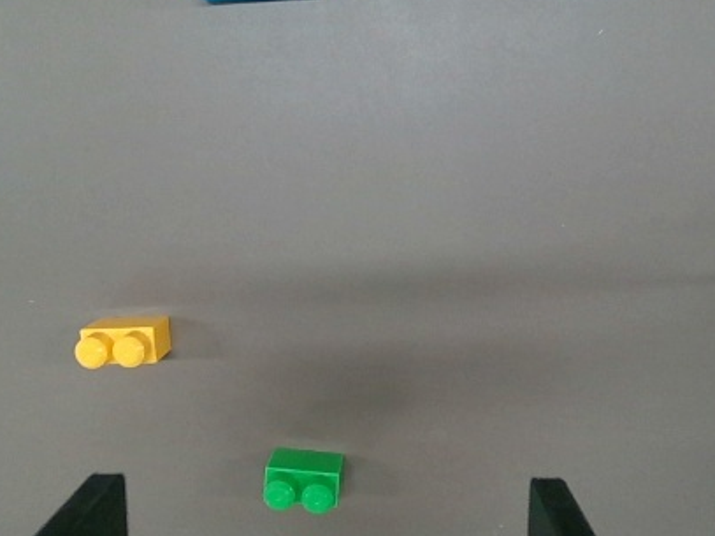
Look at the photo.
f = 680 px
How far away from the viewer does the green brick sit (centimetres)?
56.8 cm
Is the green brick's width under 3 cm? (Y/N)
N
